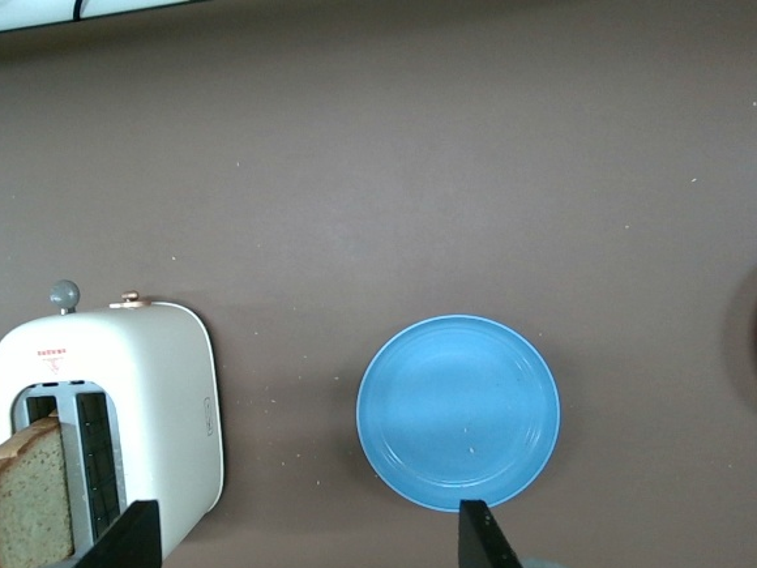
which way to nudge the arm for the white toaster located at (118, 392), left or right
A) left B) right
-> A
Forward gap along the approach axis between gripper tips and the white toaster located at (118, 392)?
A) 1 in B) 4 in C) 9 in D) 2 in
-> C
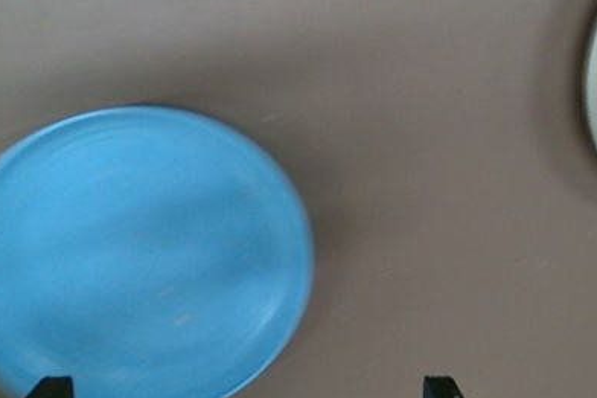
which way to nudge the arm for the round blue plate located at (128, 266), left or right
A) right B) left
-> B
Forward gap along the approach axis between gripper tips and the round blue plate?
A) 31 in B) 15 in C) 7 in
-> C
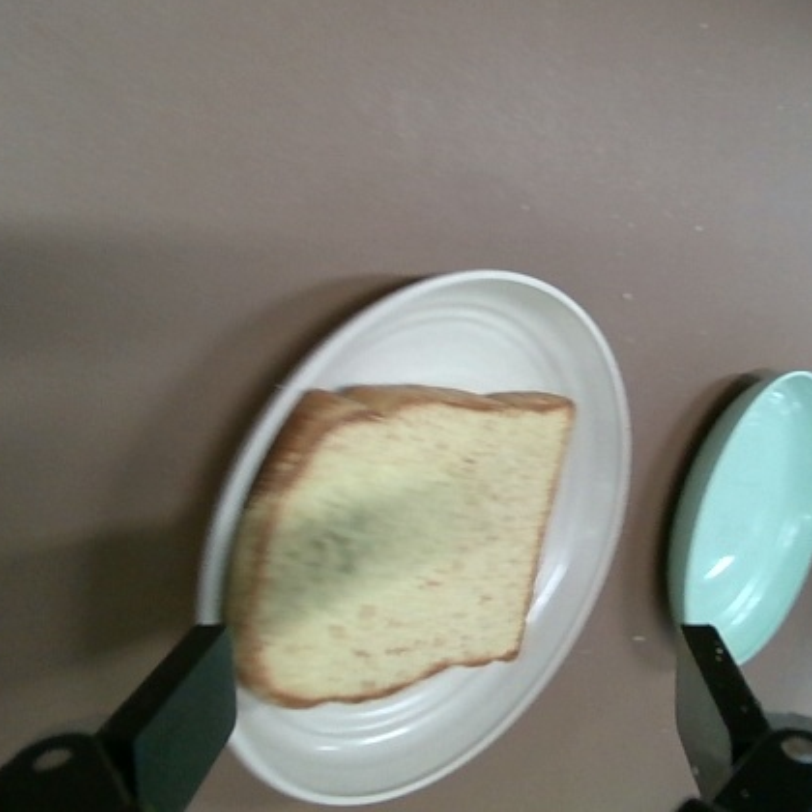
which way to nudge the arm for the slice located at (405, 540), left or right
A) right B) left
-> B
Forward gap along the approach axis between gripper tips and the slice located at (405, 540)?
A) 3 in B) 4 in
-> B
